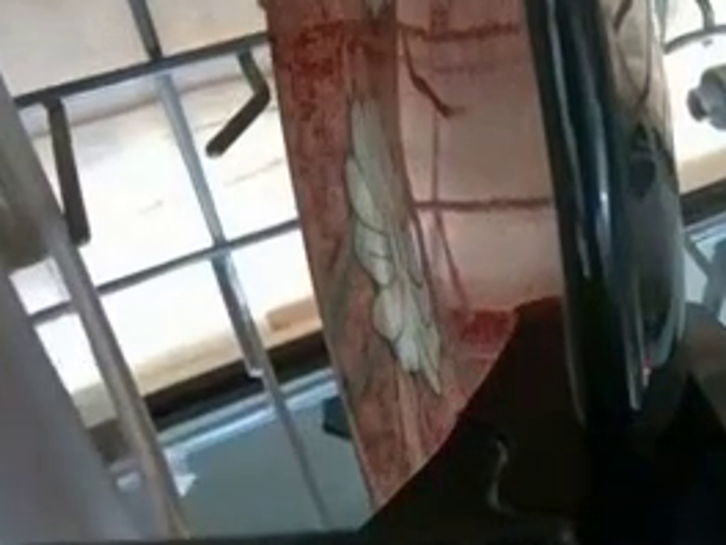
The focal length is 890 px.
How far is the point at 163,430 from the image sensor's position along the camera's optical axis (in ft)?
1.150

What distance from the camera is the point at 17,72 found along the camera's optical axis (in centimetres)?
24.7

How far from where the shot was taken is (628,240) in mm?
73

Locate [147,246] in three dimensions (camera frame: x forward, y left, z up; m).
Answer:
(0.298, 0.064, 0.009)

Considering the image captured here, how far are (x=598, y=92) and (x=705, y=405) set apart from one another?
0.094 ft

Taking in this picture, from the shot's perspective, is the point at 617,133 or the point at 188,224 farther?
the point at 188,224

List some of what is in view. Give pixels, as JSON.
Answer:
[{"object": "red-brown plate", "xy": [372, 169]}]

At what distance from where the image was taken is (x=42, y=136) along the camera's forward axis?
0.261 metres

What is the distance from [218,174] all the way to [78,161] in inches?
1.55

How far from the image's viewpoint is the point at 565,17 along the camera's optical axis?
6.9cm

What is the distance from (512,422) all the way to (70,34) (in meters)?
0.203

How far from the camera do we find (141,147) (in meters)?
0.273

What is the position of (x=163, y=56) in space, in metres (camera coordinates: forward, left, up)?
(0.255, 0.052, 0.059)

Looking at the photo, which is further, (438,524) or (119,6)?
(119,6)

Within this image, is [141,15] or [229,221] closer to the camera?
[141,15]

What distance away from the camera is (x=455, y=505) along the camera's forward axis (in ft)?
0.210

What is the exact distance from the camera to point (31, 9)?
0.777ft

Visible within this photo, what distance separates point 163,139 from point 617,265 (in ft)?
0.712
